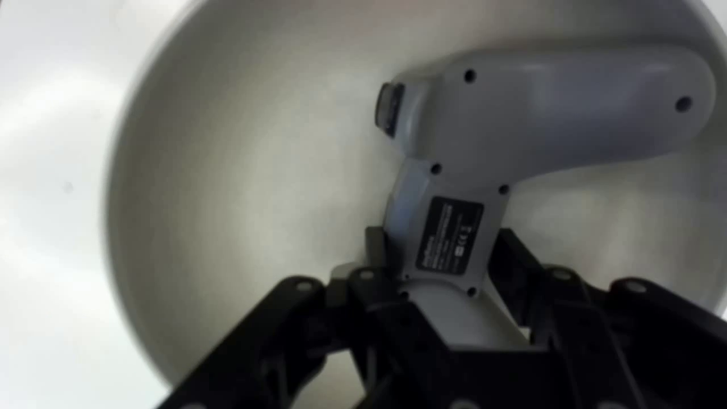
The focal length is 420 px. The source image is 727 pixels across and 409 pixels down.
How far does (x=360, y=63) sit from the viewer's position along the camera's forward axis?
161mm

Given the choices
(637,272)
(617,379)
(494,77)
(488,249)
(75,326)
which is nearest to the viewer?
(617,379)

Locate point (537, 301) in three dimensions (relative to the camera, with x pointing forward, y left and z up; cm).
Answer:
(12.3, -5.1, -2.8)

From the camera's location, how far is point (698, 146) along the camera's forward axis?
5.82 inches

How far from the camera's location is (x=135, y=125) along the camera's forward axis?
0.419ft

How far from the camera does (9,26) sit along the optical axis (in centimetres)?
15.8

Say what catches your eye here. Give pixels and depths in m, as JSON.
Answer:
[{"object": "dish", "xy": [245, 176], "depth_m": 0.174}, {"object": "game controller", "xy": [483, 136], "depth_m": 0.135}]

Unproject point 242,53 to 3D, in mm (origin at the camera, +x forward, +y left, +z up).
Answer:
(138, 41, 51)

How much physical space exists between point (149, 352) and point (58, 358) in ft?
0.348

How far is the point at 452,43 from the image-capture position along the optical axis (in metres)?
0.157

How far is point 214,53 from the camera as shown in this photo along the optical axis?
13.1cm

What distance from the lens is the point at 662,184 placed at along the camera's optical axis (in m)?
0.163

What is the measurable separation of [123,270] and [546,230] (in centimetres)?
17.2

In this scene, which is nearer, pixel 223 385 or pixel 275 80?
pixel 223 385

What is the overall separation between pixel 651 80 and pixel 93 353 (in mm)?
275

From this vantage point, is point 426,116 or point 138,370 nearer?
point 426,116

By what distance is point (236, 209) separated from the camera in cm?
17.8

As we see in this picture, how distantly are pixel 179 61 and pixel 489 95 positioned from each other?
3.75 inches
